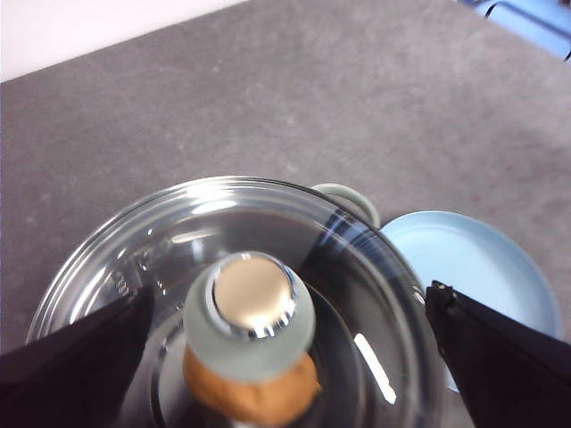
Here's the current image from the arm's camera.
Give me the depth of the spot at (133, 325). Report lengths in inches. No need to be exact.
Approx. 4in

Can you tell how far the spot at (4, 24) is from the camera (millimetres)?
Approx. 504mm

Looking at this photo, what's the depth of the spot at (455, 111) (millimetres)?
Approx. 623mm

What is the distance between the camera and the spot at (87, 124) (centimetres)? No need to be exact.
Approx. 51cm

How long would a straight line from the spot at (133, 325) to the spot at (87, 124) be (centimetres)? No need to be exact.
Approx. 48cm

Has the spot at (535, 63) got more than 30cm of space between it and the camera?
Yep

